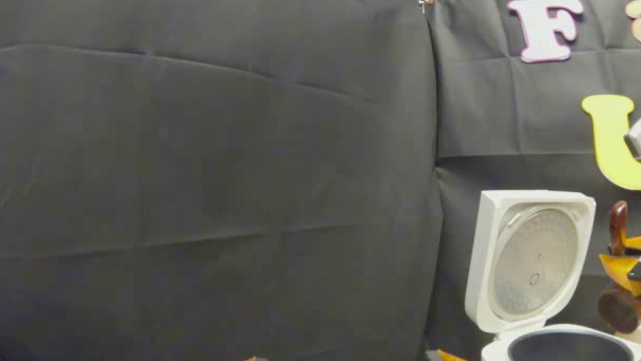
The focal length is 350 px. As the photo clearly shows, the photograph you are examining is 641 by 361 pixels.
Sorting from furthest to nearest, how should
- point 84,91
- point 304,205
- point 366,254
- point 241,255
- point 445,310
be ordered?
point 445,310
point 366,254
point 304,205
point 241,255
point 84,91

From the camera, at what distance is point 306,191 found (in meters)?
0.83

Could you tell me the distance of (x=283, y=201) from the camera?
0.79m

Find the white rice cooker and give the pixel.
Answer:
(523,357)

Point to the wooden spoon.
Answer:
(619, 309)

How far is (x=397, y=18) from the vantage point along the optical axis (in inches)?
45.11

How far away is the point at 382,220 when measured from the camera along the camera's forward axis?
999 mm

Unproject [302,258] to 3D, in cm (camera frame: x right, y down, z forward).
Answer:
(-4.5, 21.8, 81.4)

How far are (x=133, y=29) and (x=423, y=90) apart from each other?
988mm

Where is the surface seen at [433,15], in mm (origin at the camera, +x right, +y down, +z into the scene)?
(477, -842, 1276)

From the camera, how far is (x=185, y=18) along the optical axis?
2.089 feet

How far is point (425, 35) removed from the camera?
1246mm

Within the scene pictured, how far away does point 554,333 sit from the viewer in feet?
1.48

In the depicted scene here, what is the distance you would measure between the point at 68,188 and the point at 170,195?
0.21 meters

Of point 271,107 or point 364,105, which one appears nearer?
point 271,107

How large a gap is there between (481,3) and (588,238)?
1.18m

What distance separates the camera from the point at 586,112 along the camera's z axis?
0.81 metres

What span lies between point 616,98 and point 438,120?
67.3 cm

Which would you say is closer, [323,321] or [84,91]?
[84,91]
